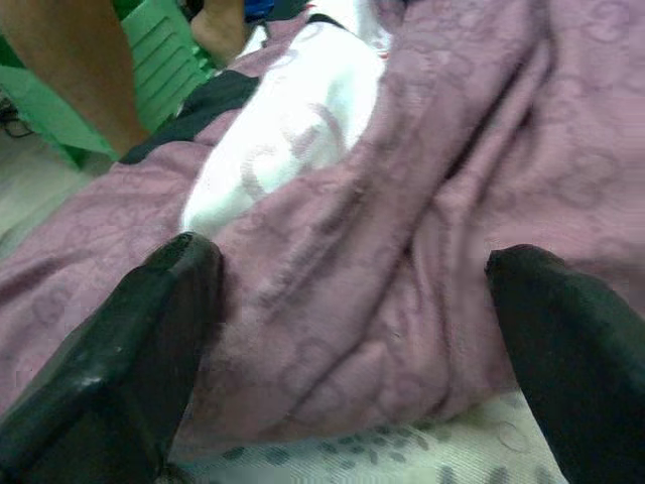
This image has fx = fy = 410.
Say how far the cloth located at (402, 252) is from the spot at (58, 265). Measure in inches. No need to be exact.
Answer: 4 inches
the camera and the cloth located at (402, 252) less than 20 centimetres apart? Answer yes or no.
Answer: yes
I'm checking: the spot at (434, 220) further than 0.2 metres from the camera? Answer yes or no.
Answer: no
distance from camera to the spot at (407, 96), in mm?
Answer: 108 millimetres
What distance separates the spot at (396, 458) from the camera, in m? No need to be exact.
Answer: 0.13 metres
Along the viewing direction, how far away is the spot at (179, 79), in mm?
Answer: 869 millimetres
